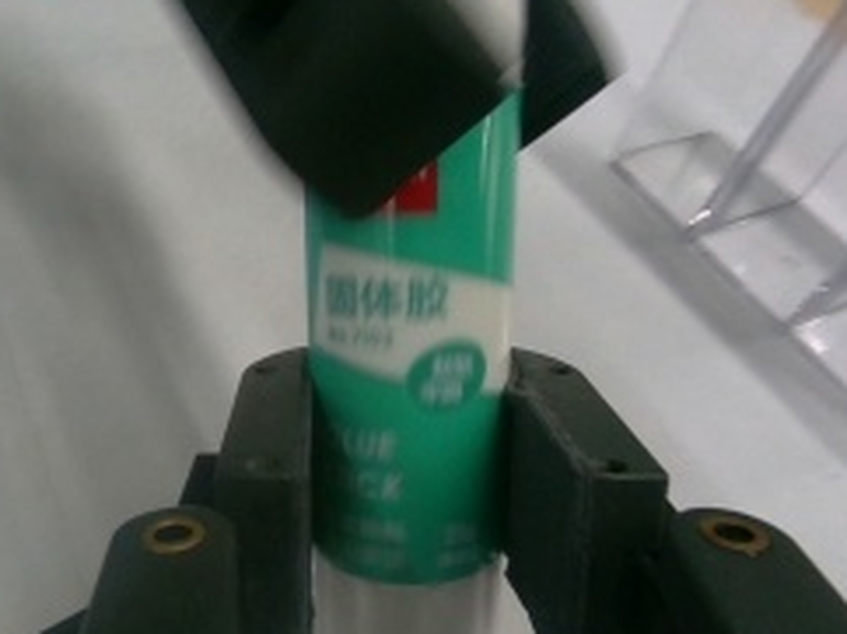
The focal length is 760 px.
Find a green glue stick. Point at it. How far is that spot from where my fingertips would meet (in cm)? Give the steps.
Where the fingertips would meet: at (398, 415), depth ≈ 11.2 cm
Green glue stick: at (407, 264), depth ≈ 8.2 cm
Forward = object depth − fingertip depth = 8.2 − 11.2 = -3.0 cm
Right of the fingertips ≈ -0.1 cm
Down from the fingertips ≈ -1.8 cm
Total distance = √(forward² + right² + down²) = √((-3.0)² + (-0.1)² + (-1.8)²) = 3.5 cm
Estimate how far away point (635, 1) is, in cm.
35.2
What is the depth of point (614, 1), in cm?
34.8
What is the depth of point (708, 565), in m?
0.064
